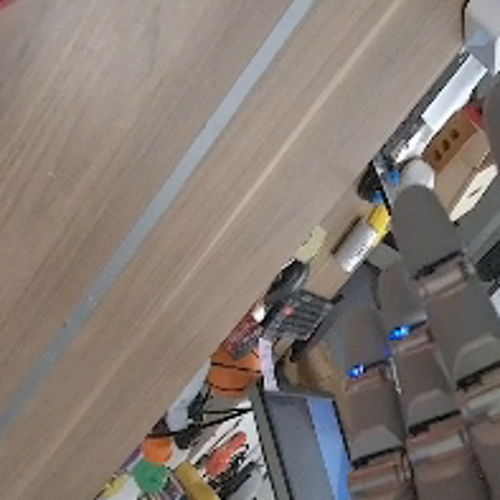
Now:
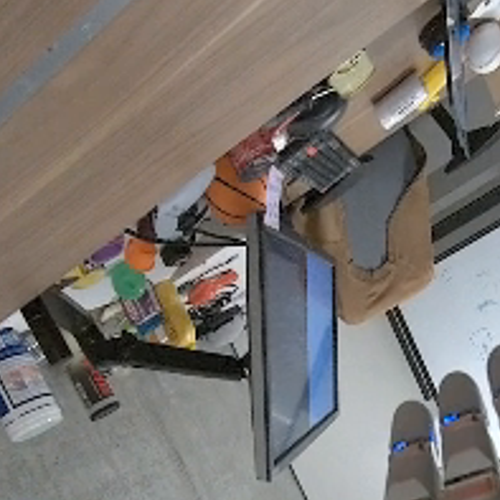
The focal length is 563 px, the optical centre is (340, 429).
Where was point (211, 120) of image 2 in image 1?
[203, 325]
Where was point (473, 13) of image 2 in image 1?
[397, 159]
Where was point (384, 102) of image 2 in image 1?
[341, 250]
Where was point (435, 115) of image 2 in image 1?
[388, 242]
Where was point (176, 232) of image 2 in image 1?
[187, 420]
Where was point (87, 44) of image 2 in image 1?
[93, 309]
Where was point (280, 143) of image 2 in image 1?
[260, 314]
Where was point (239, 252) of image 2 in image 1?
[246, 416]
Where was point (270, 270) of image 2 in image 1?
[279, 425]
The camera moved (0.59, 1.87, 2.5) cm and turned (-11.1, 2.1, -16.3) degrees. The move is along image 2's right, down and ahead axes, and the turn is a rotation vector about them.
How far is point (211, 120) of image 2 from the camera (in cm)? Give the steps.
Match in image 1: (203, 325)
Lens distortion: small, but non-square pixels can throw off triangulation
Depth ~ 55.3 cm
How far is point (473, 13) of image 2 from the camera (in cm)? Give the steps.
Match in image 1: (397, 159)
Lens distortion: small, but non-square pixels can throw off triangulation
Depth ~ 93.9 cm
